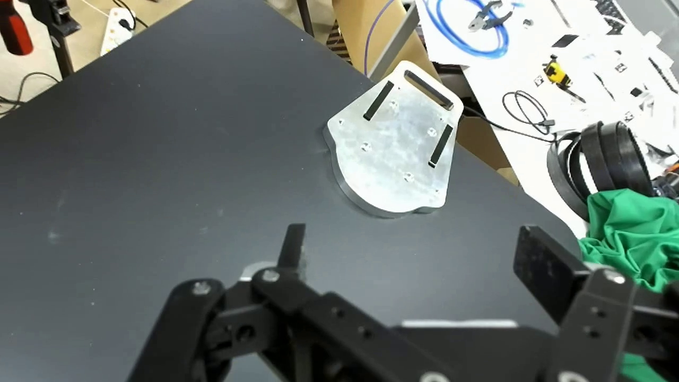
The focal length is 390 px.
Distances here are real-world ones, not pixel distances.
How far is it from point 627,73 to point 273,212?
105.1 centimetres

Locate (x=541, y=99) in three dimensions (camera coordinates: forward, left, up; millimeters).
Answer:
(803, -412, 193)

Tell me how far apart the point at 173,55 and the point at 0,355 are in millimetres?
354

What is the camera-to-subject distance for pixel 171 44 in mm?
494

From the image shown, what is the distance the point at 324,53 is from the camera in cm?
59.3

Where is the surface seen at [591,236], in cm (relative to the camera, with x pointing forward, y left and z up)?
(65.3, -41.9, -7.3)

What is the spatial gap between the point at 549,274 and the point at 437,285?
1.190ft

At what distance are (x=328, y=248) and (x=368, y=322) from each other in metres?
0.363

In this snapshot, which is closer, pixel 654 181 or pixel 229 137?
pixel 229 137

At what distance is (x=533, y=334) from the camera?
0.308 feet

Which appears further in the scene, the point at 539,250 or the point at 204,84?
the point at 204,84

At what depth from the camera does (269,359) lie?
11.3 cm

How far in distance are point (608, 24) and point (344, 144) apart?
3.490 ft

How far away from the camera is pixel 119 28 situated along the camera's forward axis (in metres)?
1.293

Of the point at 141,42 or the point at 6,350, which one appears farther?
the point at 141,42

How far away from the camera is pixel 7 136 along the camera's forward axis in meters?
0.373

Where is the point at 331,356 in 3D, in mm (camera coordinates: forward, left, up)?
(86, 2, -36)

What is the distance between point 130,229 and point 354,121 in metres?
0.297

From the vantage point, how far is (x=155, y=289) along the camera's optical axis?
361 millimetres

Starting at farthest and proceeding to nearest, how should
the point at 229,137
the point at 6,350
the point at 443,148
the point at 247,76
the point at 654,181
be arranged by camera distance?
the point at 654,181
the point at 443,148
the point at 247,76
the point at 229,137
the point at 6,350

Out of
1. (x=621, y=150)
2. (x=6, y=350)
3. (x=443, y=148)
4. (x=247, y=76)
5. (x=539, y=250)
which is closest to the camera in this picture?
(x=539, y=250)

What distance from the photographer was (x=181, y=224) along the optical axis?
1.305 feet

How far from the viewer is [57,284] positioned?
335 mm
